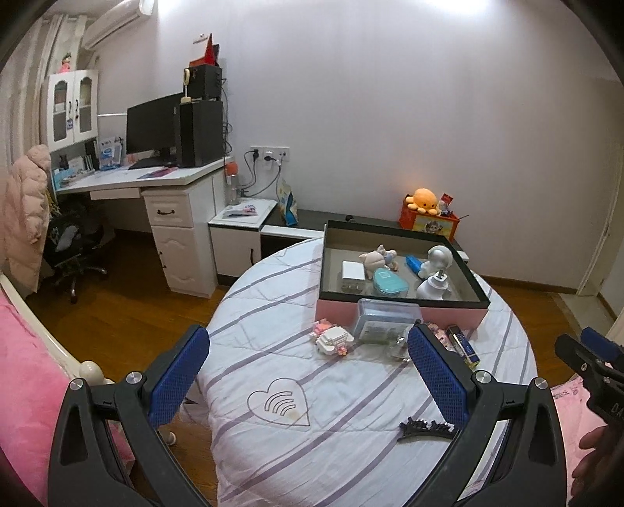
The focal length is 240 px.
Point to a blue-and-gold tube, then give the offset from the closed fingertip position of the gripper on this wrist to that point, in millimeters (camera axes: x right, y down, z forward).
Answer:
(464,345), offset (231, 95, 147)

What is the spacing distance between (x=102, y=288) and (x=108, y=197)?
0.71 m

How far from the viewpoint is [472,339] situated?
0.984 feet

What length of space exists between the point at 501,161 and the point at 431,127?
1.889 ft

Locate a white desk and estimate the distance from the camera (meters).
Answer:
(156, 183), 0.958 meters

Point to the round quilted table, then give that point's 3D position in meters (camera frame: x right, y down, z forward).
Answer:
[312,449], at (0.006, 0.190, 0.181)

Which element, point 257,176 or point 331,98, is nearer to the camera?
point 331,98

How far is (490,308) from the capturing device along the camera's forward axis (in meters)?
0.36

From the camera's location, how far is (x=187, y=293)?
1.33m

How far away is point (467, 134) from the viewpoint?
1.09 metres

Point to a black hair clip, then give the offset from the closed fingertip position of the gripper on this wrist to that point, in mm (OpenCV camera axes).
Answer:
(427, 429), offset (132, 153, 55)

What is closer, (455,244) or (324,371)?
(324,371)

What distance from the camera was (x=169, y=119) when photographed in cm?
111.9

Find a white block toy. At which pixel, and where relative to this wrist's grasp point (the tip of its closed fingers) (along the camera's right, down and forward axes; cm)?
[332,339], offset (3.1, 6.6, 14.8)

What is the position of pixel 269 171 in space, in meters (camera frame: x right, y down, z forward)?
(-0.226, -0.524, 1.396)

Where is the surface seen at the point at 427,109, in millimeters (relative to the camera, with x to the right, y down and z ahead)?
(698, -853, 1067)

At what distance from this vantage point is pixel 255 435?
0.19 meters

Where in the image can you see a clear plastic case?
(386, 318)

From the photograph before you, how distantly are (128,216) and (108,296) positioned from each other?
2.908ft

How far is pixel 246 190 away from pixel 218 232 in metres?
0.39

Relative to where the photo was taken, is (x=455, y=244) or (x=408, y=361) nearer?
(x=408, y=361)

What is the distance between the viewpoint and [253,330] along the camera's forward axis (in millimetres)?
310

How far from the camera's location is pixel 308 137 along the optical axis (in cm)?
127.5
